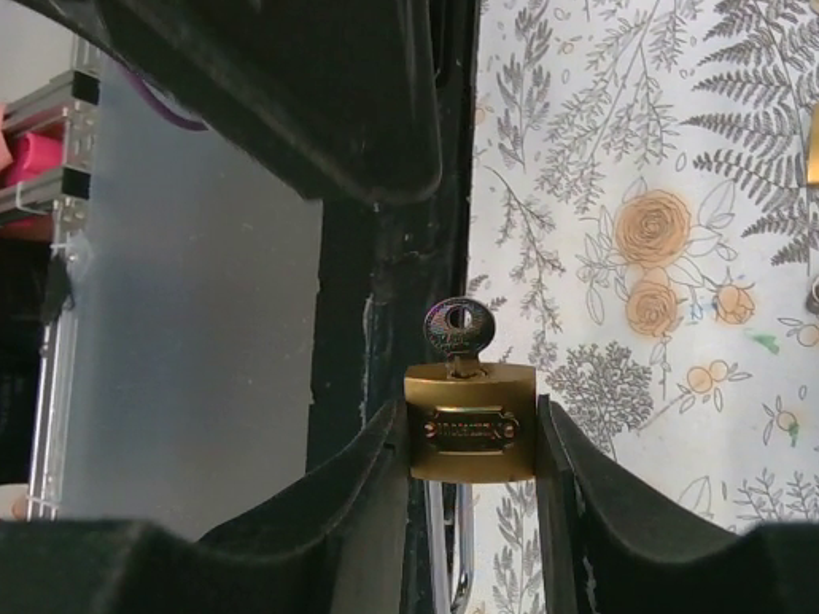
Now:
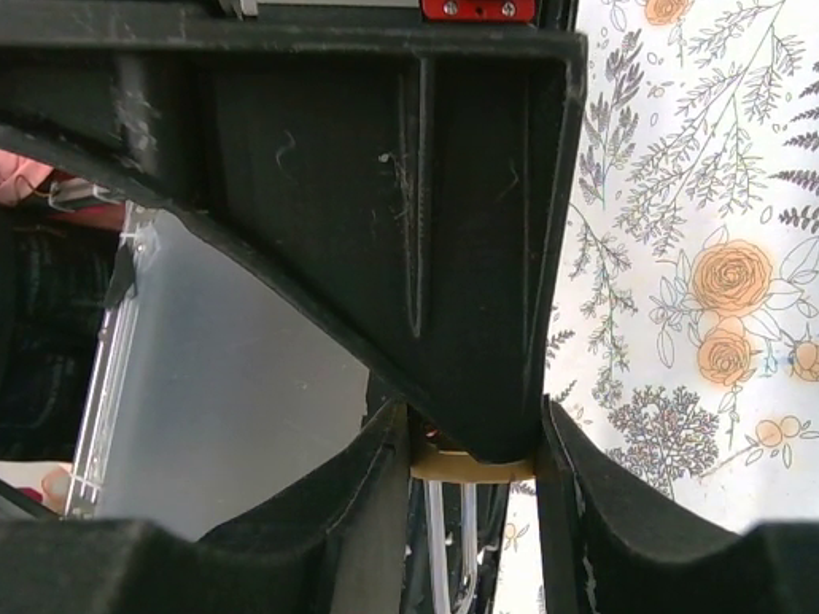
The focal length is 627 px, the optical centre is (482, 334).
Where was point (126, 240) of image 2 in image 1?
[57, 251]
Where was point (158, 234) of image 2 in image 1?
[89, 242]
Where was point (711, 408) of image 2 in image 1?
[643, 360]
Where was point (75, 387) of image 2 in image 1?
[27, 407]
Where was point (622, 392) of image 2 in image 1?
[557, 353]
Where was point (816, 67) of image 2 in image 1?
[717, 9]
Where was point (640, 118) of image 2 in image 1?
[552, 76]
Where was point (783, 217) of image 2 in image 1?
[696, 162]
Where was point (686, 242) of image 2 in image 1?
[606, 198]
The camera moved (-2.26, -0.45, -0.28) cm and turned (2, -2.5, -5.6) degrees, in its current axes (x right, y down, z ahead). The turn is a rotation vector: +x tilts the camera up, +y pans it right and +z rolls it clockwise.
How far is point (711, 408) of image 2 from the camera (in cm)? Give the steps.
Match in image 1: (643, 360)
Lens distortion: small
Corrected for the turn = (643, 360) rotated by (-2, 2.5, 5.6) degrees = (668, 400)
Shift in x = 668 - 711 = -43 px
Pixels from centre = 668 - 482 = 186 px
Depth = (focal length * move right - pixels from centre * move ahead) / shift = (627 * (-2.26) - 186 * (-0.28)) / (-43) = (-1417.02 - (-52.08)) / (-43) = -1364.94 / (-43) = 31.7 cm
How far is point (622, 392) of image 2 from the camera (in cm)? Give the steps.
Match in image 1: (557, 353)
Lens distortion: small
Corrected for the turn = (557, 353) rotated by (-2, 2.5, 5.6) degrees = (582, 384)
Shift in x = 582 - 622 = -40 px
Pixels from centre = 582 - 482 = 100 px
Depth = (focal length * move right - pixels from centre * move ahead) / shift = (627 * (-2.26) - 100 * (-0.28)) / (-40) = (-1417.02 - (-28)) / (-40) = -1389.02 / (-40) = 34.7 cm
